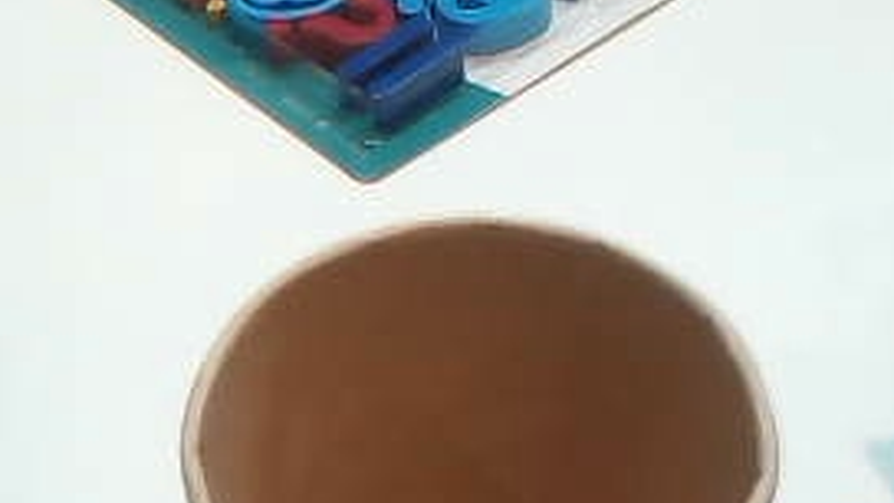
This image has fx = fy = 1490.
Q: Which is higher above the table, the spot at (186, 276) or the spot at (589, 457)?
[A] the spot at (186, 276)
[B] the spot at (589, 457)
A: [B] the spot at (589, 457)
